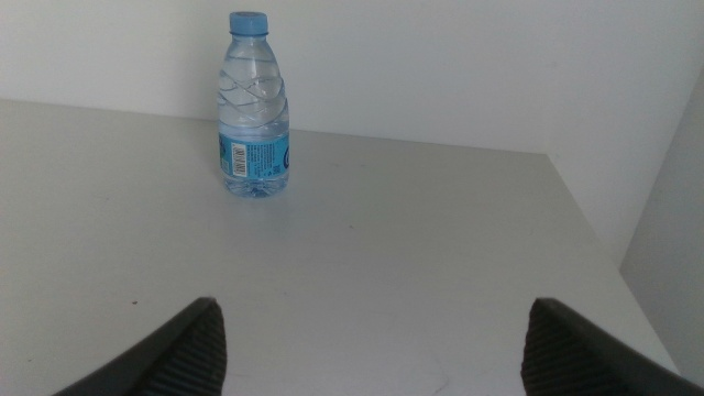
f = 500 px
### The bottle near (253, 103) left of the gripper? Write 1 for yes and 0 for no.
1

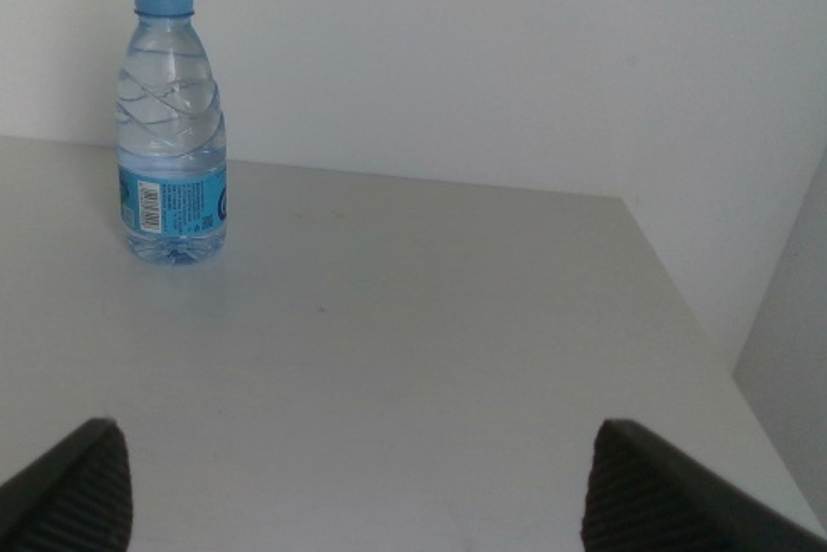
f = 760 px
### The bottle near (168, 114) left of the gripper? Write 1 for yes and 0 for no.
1

